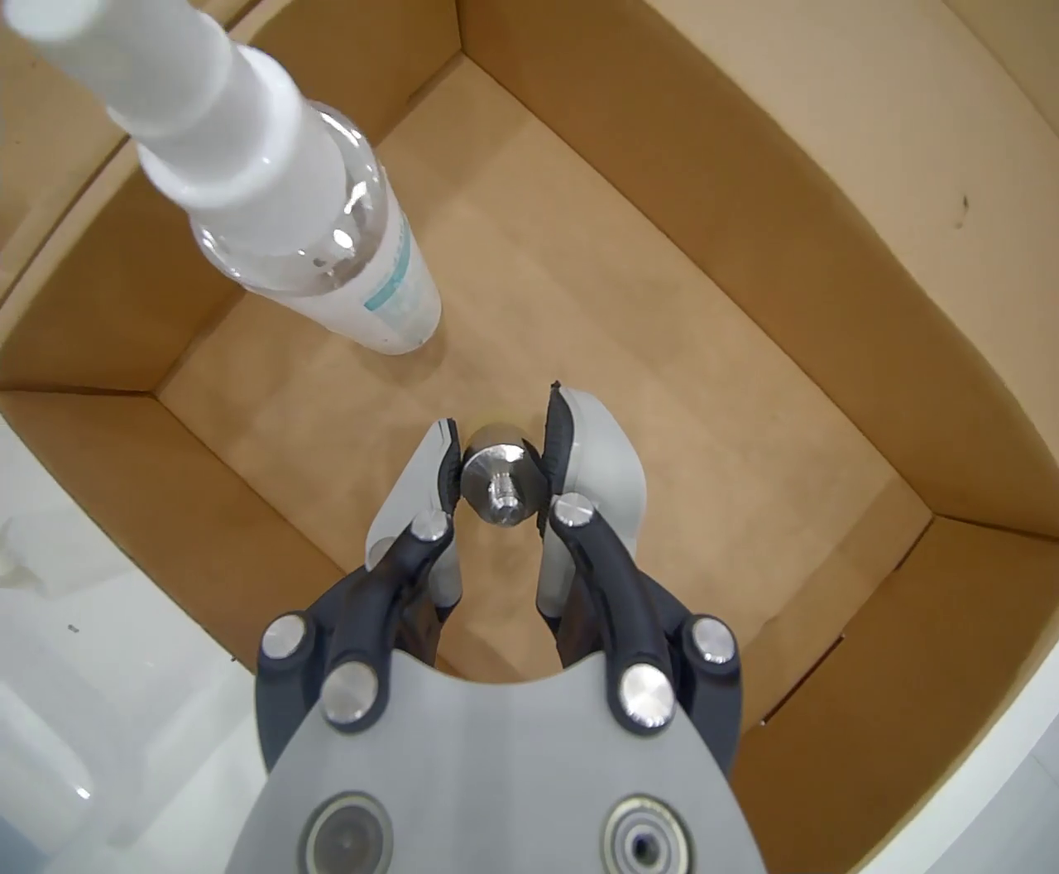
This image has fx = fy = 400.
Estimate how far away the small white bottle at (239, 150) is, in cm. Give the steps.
Real size ≈ 2.5 cm
Edges: (177, 204), (303, 96)
Size in pixels = sqrt((303 - 177)^2 + (204 - 96)^2) = 166 px
Distance = focal length * real size / size in pixels = 400 * 2.5 / 166 = 6.0 cm
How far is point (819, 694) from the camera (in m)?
0.16
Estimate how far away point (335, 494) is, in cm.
16.9
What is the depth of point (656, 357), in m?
0.17
